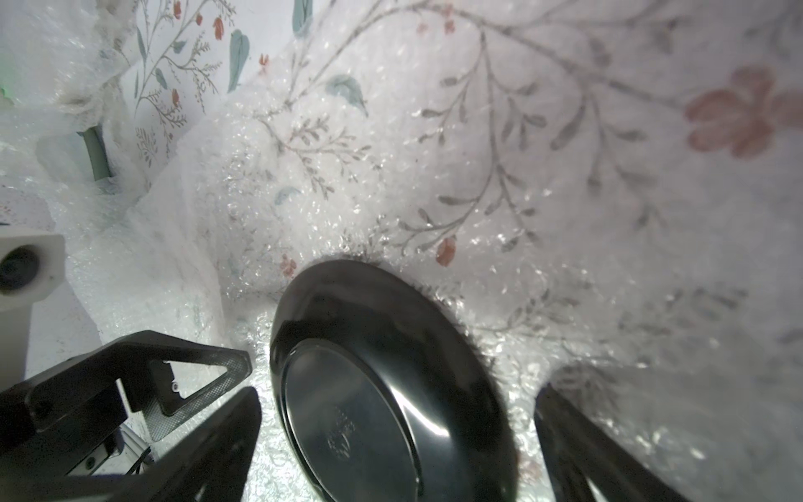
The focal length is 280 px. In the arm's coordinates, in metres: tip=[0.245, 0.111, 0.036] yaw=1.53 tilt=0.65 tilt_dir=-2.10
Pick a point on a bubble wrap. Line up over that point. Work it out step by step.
Bubble wrap: pixel (550, 155)
Where the gripper would land: (418, 385)
Gap right in the picture ≈ 0.036 m
Gap up in the picture ≈ 0.077 m
Picture right, in the arm's axes = (cos(yaw), sin(yaw)) = (cos(1.53), sin(1.53)) = (0.041, 0.999)
Picture up, in the arm's axes = (-sin(yaw), cos(yaw)) = (-0.999, 0.041)
Move = gap right × picture right + gap up × picture up = 0.036 × (0.041, 0.999) + 0.077 × (-0.999, 0.041) = (-0.075, 0.039) m
New position = tip + move = (0.245, 0.111) + (-0.075, 0.039) = (0.170, 0.150) m
Distance to move = √((-0.075)² + 0.039²) = 0.085 m
Lined up before moving (within 0.02 m)? 0.085 ≥ 0.02, so no
